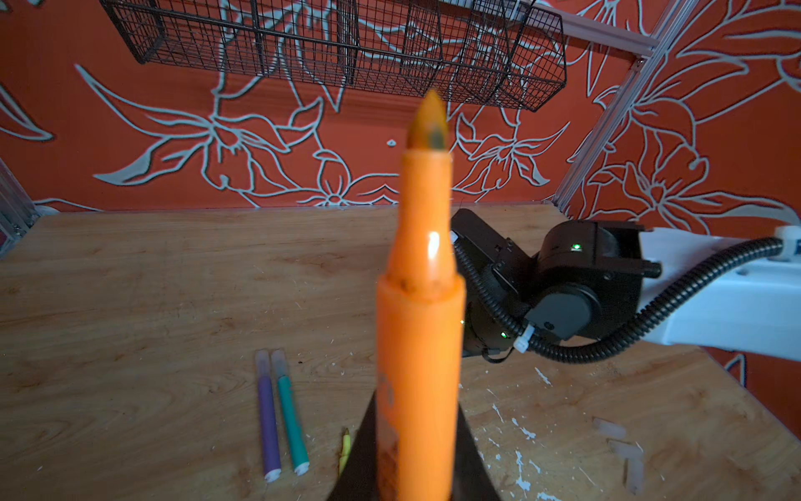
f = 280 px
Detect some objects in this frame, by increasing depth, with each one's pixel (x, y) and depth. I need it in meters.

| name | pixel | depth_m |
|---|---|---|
| purple marker | [271, 454] | 0.294 |
| teal marker | [298, 453] | 0.299 |

